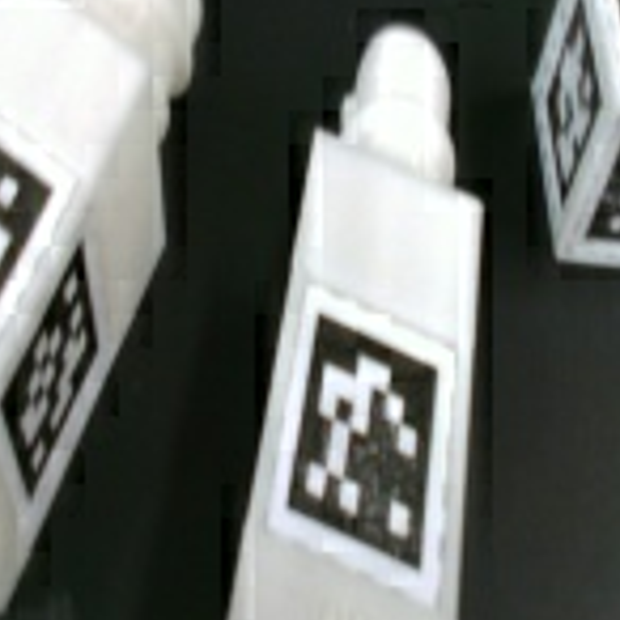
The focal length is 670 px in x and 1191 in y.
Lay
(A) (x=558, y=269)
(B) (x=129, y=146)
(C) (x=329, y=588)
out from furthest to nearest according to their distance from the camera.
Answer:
1. (A) (x=558, y=269)
2. (B) (x=129, y=146)
3. (C) (x=329, y=588)

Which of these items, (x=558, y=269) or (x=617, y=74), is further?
(x=558, y=269)

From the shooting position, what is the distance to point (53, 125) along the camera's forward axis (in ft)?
0.371

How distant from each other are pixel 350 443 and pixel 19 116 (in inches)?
2.48

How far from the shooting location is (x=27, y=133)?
11.2cm

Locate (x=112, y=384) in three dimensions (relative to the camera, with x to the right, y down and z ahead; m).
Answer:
(-0.039, 0.008, 0.132)

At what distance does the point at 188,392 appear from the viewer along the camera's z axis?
0.438 feet

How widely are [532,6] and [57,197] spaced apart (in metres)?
0.128

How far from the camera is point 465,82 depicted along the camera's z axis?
168mm

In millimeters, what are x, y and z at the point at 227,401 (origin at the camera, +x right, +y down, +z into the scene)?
(-16, 10, 134)

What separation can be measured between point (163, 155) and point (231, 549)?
55mm

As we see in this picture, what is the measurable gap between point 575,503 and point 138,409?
0.287 feet

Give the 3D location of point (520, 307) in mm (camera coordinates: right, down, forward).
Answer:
(47, 0, 148)

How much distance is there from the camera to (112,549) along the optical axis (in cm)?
12.2

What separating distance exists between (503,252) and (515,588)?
45mm

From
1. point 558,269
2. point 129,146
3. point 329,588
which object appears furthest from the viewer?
point 558,269

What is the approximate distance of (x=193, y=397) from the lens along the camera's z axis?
13.3 cm

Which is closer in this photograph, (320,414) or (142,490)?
(320,414)

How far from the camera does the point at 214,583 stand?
12.2 centimetres

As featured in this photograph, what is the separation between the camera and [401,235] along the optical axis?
11.2 cm

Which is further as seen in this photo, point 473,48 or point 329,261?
point 473,48

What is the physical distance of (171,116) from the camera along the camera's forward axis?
0.510ft
